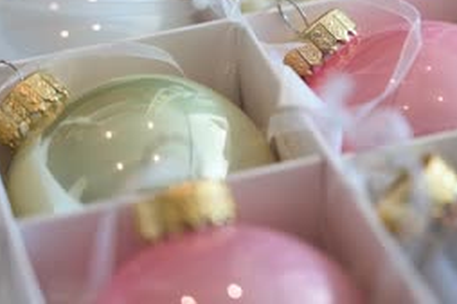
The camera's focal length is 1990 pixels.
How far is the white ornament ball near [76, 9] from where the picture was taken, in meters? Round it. 0.53
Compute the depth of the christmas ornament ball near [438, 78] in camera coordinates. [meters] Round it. 0.48
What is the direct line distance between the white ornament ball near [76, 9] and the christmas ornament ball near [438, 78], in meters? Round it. 0.11
